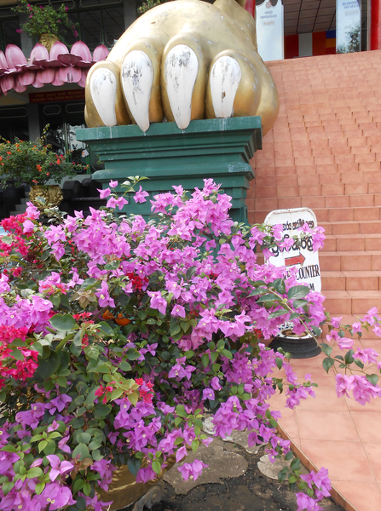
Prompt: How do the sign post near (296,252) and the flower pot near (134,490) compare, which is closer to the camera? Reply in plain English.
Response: Should be the flower pot.

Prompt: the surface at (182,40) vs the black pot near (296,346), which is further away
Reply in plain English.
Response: That's the black pot near (296,346).

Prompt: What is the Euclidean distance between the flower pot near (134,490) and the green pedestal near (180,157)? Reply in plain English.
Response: About 252 centimetres apart.

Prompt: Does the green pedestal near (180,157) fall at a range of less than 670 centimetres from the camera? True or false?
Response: true

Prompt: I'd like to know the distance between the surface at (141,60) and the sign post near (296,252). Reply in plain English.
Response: I get 228 centimetres.

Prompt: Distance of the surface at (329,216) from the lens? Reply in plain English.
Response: The surface at (329,216) sits about 637 centimetres away.

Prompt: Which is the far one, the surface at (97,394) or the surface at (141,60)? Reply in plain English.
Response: The surface at (141,60) is farther.

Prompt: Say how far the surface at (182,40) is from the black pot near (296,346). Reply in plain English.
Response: That's roughly 276 centimetres.

